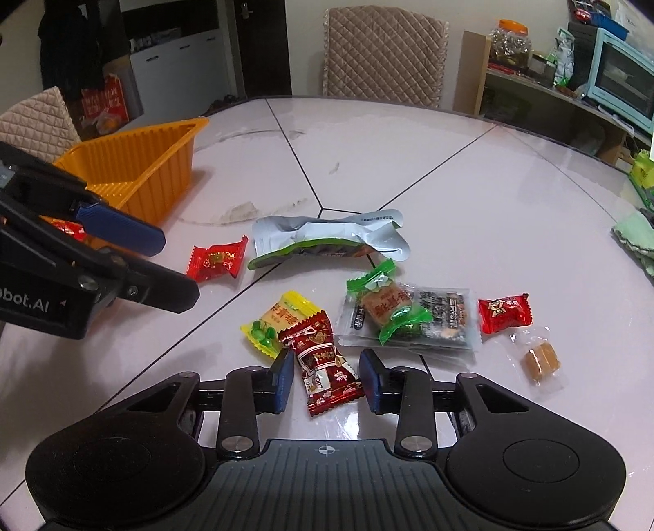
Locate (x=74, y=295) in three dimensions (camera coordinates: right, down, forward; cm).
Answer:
(-7.3, 0.4, 6.6)

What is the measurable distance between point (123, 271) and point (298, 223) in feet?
0.491

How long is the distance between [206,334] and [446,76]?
135.1cm

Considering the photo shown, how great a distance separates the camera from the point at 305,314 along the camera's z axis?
183 millimetres

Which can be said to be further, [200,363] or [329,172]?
[329,172]

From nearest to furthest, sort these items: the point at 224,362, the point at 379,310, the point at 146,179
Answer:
the point at 379,310 < the point at 224,362 < the point at 146,179

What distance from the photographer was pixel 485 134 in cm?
39.8

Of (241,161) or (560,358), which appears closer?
(560,358)

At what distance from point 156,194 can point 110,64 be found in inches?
86.69

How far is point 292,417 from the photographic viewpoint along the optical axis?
156 millimetres

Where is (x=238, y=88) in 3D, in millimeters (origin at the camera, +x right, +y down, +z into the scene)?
(-913, -2012, 2607)

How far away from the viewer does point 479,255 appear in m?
0.229

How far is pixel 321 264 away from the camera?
226 mm

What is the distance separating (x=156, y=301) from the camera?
4.50 inches

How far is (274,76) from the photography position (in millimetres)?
2498

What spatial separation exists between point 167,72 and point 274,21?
1.149 m

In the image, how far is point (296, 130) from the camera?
0.388m

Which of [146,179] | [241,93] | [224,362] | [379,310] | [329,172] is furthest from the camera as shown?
[241,93]

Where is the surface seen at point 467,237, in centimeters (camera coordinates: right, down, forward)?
(12.1, -3.9, 24.3)

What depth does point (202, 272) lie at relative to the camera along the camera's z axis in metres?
0.211

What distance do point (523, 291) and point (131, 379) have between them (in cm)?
29.4

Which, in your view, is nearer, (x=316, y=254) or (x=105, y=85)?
(x=316, y=254)

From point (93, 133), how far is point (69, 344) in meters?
2.209
